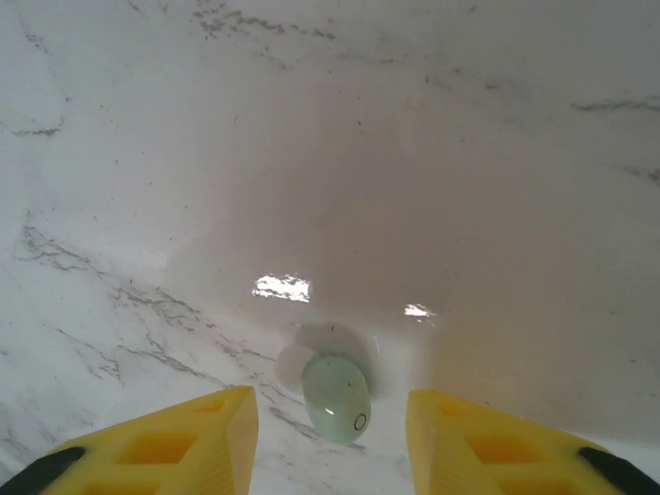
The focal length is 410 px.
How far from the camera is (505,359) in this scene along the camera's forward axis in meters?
0.088

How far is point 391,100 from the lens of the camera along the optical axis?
76mm

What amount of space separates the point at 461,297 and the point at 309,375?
4.1 cm

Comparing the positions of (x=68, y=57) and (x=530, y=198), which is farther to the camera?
(x=68, y=57)

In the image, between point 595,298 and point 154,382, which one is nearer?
point 595,298

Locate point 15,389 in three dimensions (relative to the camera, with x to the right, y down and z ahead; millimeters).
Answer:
(-134, 59, 173)

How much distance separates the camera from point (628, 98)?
0.063 metres

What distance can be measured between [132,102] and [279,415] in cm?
9.3

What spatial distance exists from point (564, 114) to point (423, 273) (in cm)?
3.9

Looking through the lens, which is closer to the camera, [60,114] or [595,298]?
[595,298]

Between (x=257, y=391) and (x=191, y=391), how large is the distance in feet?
0.086

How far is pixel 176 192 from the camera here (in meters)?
0.102

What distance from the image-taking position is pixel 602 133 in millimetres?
66

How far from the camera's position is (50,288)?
0.446ft

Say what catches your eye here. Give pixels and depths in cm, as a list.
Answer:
- loose earbud [335,396]: 9.5 cm

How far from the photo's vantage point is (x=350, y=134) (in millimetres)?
81

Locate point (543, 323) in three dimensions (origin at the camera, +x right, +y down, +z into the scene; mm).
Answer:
(43, 15, 82)

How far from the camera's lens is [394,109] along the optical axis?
0.250 ft
